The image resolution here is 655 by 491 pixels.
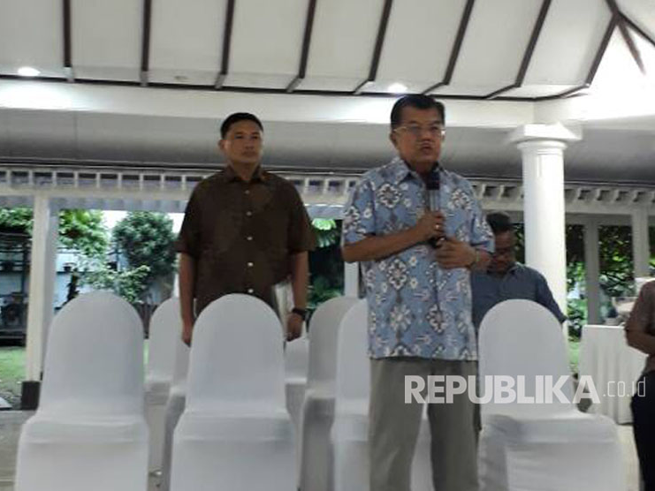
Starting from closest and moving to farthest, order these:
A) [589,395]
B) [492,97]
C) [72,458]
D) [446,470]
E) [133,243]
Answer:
1. [446,470]
2. [72,458]
3. [589,395]
4. [492,97]
5. [133,243]

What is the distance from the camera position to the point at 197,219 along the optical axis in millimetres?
3030

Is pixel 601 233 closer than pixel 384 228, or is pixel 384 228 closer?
pixel 384 228

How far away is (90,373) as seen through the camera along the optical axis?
9.63ft

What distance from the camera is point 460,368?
205 centimetres

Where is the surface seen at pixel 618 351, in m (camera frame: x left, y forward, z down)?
(-2.47, 6.08, 0.90)

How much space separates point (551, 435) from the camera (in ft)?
8.53

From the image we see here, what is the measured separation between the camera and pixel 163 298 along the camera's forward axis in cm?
786

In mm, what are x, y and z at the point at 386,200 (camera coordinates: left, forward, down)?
(-176, 2120, -135)

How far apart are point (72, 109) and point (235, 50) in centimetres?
159

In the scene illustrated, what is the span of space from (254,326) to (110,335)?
0.63 m

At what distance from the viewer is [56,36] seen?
5.39 meters

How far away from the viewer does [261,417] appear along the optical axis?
2.66 m

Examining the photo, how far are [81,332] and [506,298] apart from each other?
1950 mm

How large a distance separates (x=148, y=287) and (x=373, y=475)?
245 inches

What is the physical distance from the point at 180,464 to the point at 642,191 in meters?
7.38

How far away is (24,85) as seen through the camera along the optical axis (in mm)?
6025

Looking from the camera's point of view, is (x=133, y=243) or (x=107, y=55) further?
(x=133, y=243)

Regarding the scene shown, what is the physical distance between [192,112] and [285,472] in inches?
170

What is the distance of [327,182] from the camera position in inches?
297

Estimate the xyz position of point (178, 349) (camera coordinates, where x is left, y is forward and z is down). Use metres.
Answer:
(0.81, 3.83, 0.56)

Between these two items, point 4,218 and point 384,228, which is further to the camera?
point 4,218

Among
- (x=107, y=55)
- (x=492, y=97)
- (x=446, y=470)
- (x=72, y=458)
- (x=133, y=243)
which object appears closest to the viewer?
(x=446, y=470)
